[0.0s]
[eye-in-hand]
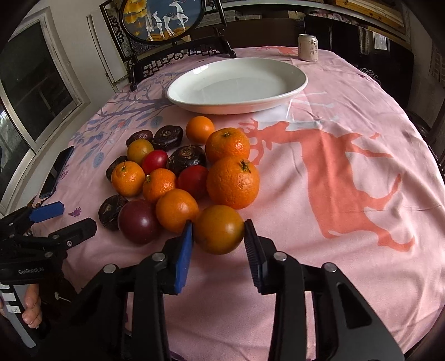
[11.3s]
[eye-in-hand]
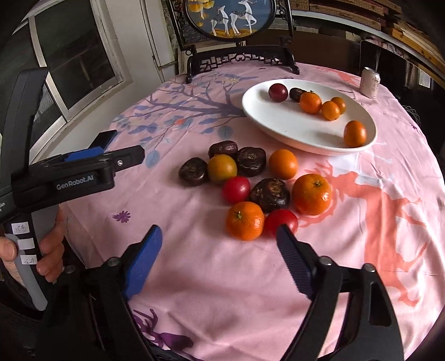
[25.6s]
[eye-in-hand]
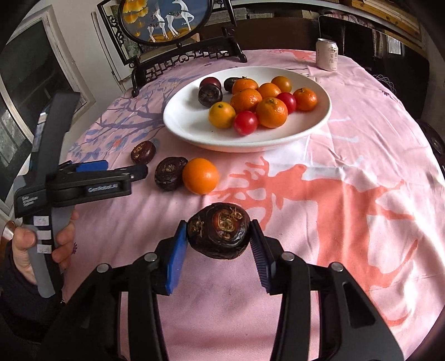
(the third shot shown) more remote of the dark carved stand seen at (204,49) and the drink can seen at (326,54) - the dark carved stand
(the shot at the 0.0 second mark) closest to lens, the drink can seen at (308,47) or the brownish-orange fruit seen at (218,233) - the brownish-orange fruit
